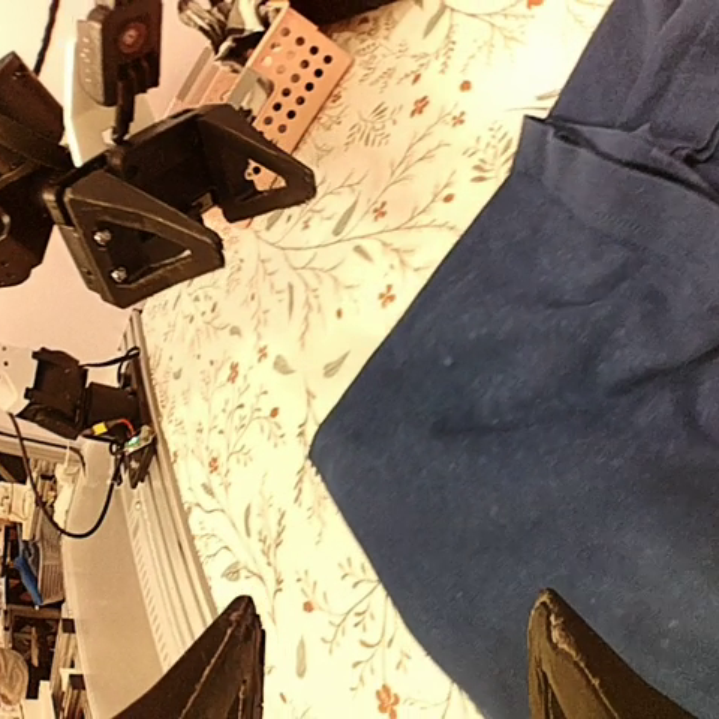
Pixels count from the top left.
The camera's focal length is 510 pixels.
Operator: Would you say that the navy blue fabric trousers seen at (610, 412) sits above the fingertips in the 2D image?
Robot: yes
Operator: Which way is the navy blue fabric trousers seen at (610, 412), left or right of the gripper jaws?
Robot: right
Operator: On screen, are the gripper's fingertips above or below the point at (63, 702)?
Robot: above
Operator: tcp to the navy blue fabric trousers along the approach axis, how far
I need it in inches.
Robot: 2.8
